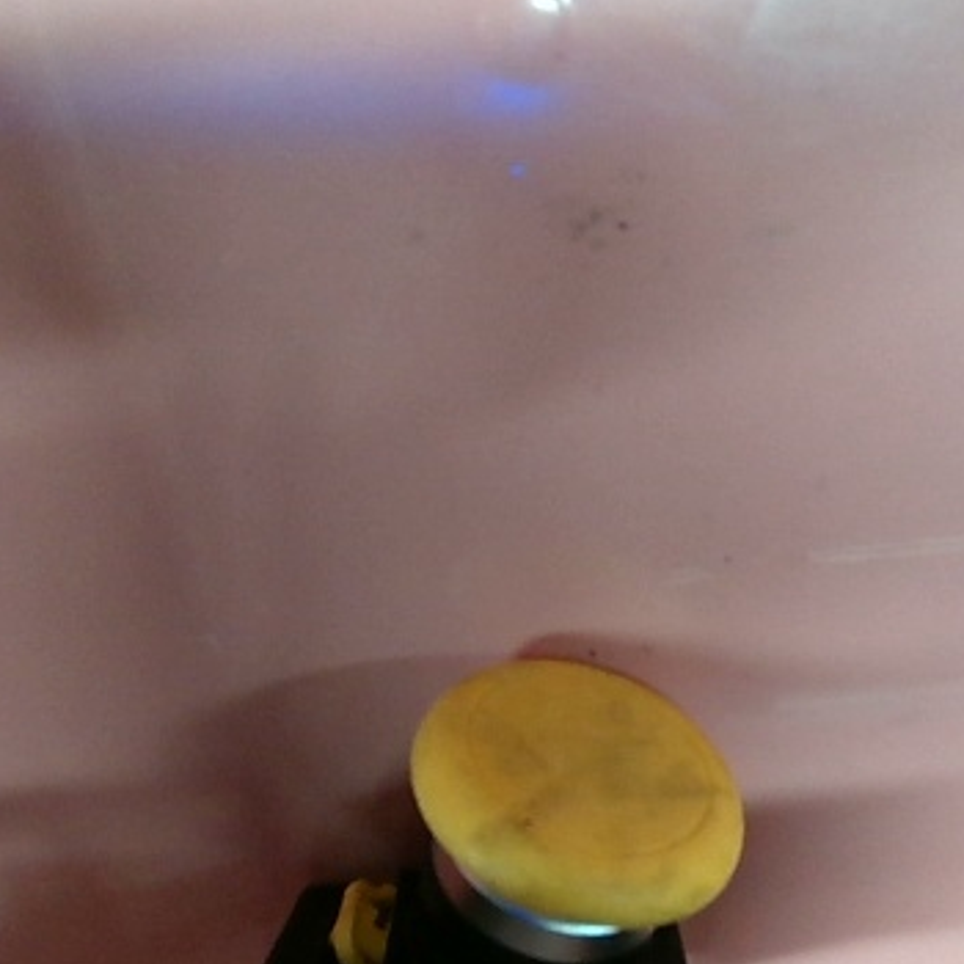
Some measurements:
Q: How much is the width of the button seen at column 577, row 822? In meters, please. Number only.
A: 0.040
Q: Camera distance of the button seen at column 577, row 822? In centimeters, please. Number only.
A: 12.0
